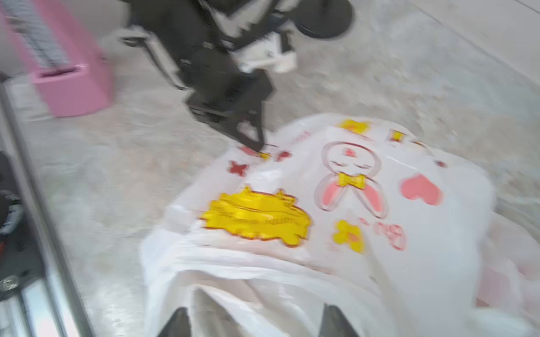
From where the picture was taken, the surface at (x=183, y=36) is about 25.1cm away.
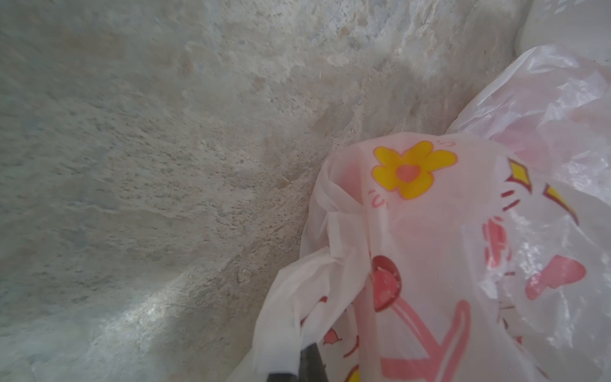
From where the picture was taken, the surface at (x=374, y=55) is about 15.7cm away.
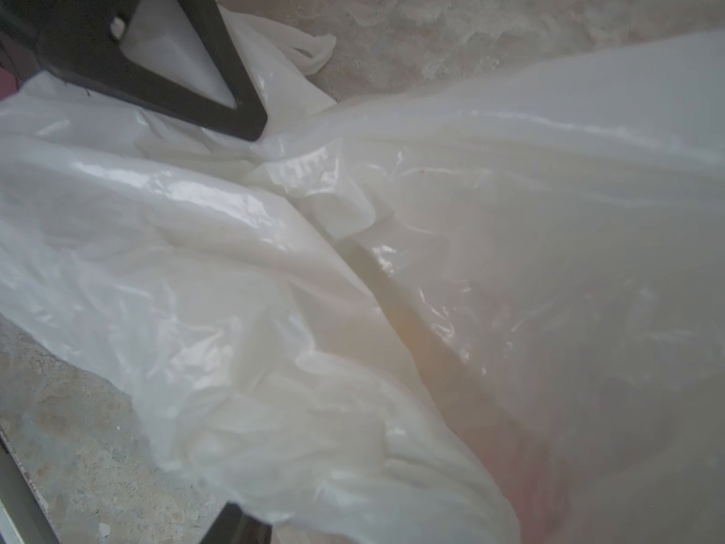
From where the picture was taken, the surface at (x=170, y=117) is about 11.7cm away.
